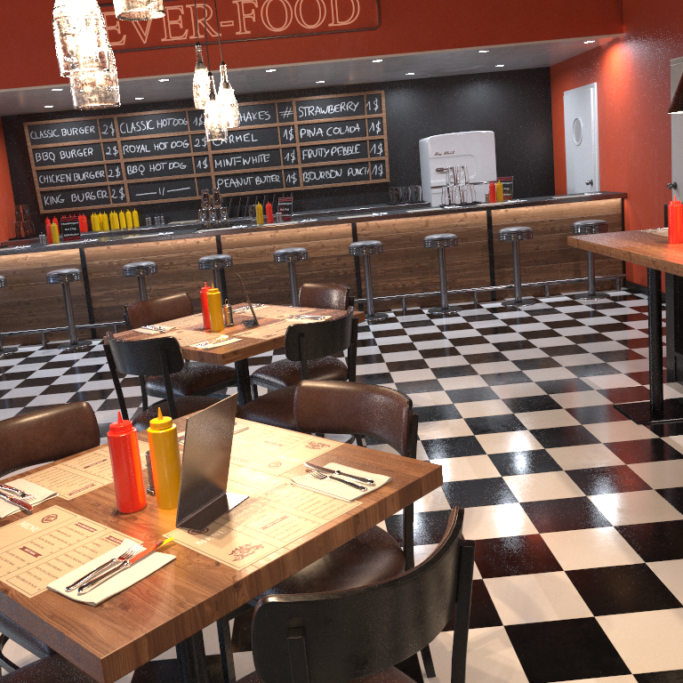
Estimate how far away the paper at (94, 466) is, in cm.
216.2
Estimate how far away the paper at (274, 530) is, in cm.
173.6
